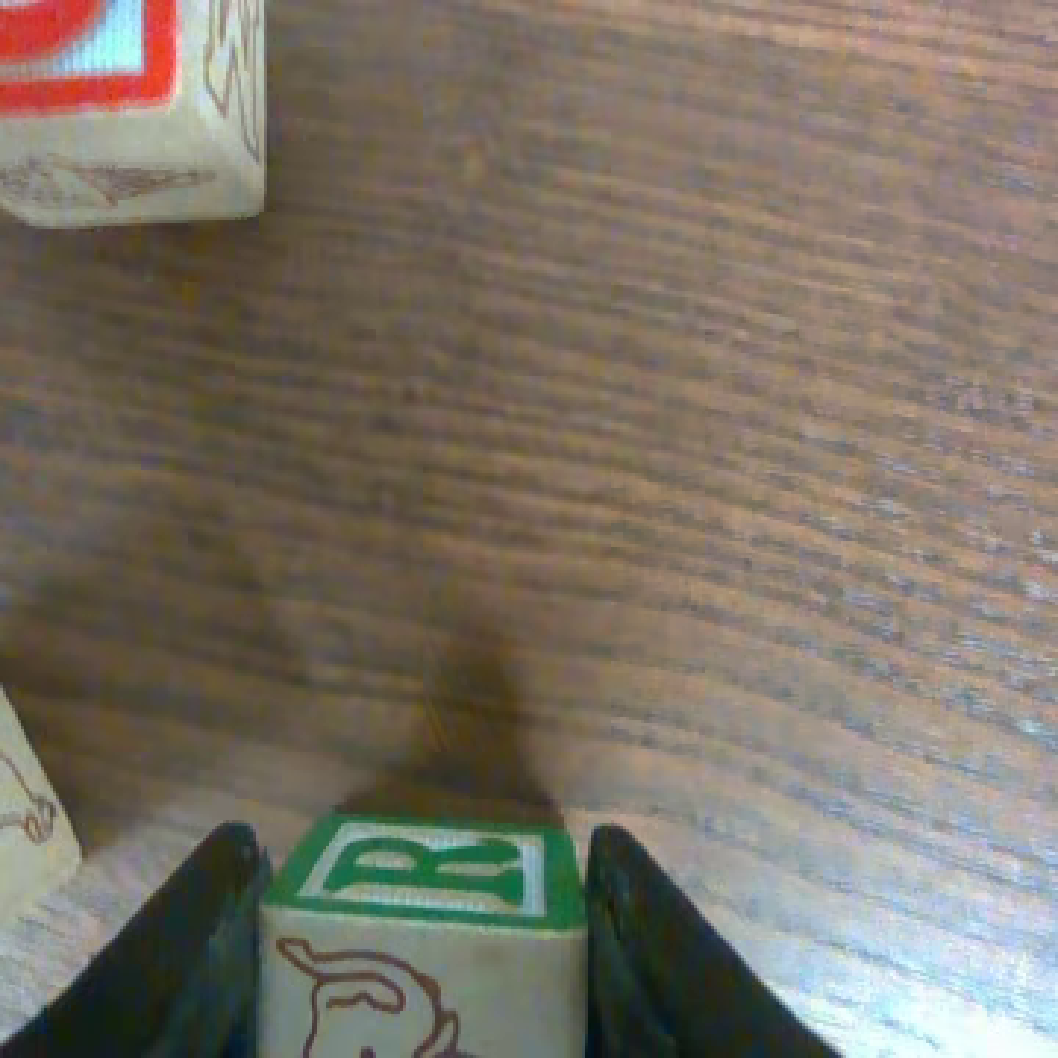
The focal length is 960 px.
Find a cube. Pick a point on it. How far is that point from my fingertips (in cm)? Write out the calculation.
Where the fingertips would meet: at (412, 875), depth ≈ 9.5 cm
Cube: at (418, 912), depth ≈ 8.2 cm
Forward = object depth − fingertip depth = 8.2 − 9.5 = -1.3 cm
Right of the fingertips ≈ 0.1 cm
Down from the fingertips ≈ -0.2 cm
Total distance = √(forward² + right² + down²) = √((-1.3)² + 0.1² + (-0.2)²) = 1.3 cm
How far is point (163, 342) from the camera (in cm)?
11.7
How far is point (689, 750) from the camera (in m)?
0.11
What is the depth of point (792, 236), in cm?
10.9
